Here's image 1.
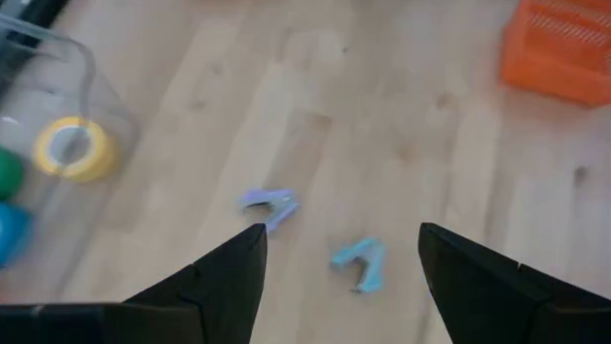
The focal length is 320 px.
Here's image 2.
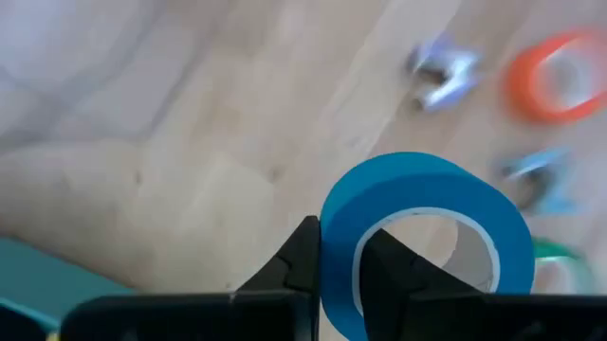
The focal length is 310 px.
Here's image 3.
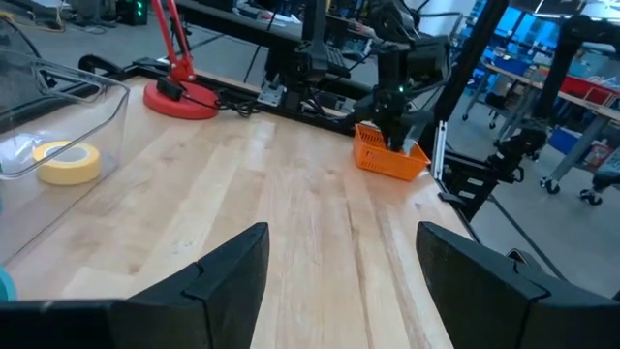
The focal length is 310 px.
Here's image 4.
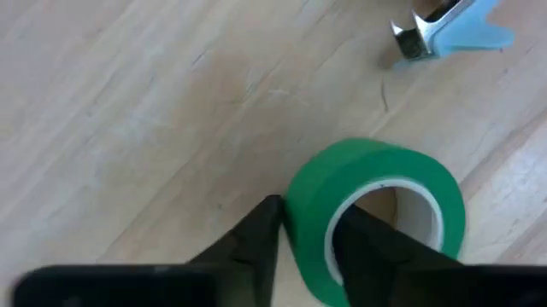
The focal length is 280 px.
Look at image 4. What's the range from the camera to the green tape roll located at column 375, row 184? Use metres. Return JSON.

{"value_m": 0.079}

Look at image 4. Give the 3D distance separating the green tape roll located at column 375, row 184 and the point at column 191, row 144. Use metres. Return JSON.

{"value_m": 0.058}

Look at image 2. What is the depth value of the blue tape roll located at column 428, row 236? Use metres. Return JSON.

{"value_m": 0.232}

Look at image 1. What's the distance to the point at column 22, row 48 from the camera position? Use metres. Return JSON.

{"value_m": 0.365}

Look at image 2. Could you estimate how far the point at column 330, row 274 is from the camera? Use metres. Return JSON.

{"value_m": 0.088}

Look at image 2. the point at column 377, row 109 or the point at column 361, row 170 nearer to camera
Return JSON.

{"value": "point at column 361, row 170"}

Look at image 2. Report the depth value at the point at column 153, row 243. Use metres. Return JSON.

{"value_m": 0.218}

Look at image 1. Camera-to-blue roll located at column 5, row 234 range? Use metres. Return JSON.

{"value_m": 0.287}

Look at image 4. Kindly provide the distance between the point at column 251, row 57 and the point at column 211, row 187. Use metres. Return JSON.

{"value_m": 0.044}

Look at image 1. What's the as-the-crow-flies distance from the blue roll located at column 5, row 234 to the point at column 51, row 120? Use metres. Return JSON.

{"value_m": 0.127}

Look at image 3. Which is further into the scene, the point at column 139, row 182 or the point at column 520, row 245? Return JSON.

{"value": "point at column 520, row 245"}

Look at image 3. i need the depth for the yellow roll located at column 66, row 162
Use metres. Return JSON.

{"value_m": 0.360}

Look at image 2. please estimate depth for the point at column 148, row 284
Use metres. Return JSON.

{"value_m": 0.219}

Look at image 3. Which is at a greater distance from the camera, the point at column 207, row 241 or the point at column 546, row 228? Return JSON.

{"value": "point at column 546, row 228"}

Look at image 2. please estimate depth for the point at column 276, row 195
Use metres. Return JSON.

{"value_m": 0.223}

